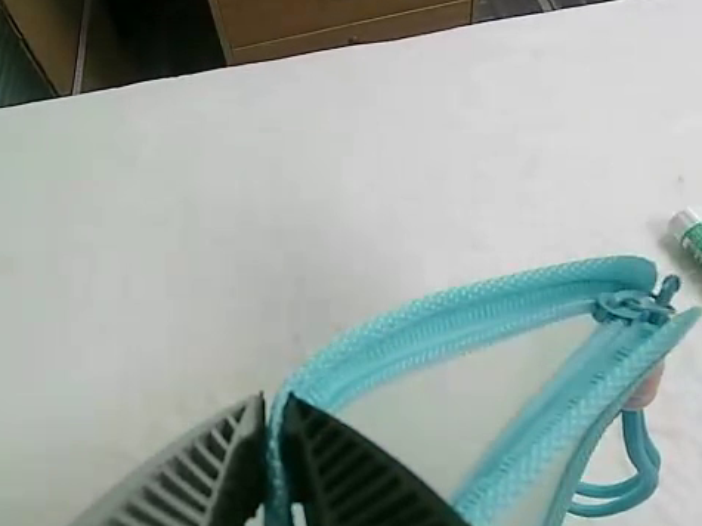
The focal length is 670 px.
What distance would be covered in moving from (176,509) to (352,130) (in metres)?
0.35

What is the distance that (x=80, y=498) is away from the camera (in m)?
0.31

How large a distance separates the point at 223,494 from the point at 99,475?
24.7 cm

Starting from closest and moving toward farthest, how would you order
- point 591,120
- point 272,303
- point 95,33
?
point 272,303
point 591,120
point 95,33

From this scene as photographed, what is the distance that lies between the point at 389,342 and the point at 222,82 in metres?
0.35

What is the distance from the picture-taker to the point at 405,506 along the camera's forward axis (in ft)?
0.31

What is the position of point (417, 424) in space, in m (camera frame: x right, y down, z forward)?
(0.030, 0.072, 0.299)

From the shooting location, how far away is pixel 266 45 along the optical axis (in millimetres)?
1348

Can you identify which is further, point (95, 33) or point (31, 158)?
point (95, 33)

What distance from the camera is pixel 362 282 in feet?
1.19

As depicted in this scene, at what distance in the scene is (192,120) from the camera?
1.426 ft

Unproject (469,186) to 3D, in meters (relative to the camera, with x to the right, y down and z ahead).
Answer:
(0.068, -0.044, 0.393)

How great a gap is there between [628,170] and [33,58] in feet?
3.47

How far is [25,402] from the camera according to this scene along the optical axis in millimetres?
338

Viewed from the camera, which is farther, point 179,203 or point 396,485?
point 179,203

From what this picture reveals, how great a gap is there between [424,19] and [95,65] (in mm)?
683

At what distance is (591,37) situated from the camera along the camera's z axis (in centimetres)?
44.7

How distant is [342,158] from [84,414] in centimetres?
20.7

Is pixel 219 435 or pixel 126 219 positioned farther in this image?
pixel 126 219

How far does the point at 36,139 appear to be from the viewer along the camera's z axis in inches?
17.11

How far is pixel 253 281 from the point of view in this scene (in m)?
0.37

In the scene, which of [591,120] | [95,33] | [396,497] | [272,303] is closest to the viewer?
[396,497]

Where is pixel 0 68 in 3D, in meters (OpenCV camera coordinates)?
(-0.549, -0.305, 1.024)
